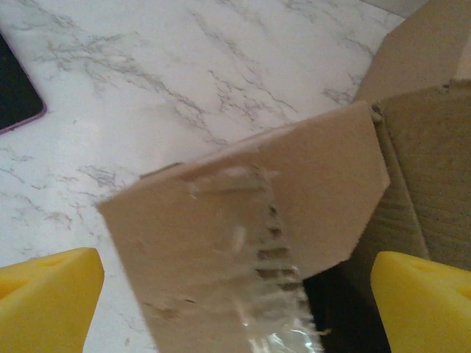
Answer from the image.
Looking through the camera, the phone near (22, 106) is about 11.1 in away.
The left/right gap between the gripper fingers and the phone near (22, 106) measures 8.4 in to the left.
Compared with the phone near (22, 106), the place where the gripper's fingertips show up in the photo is lower.
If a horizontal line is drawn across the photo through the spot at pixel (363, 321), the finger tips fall above it.
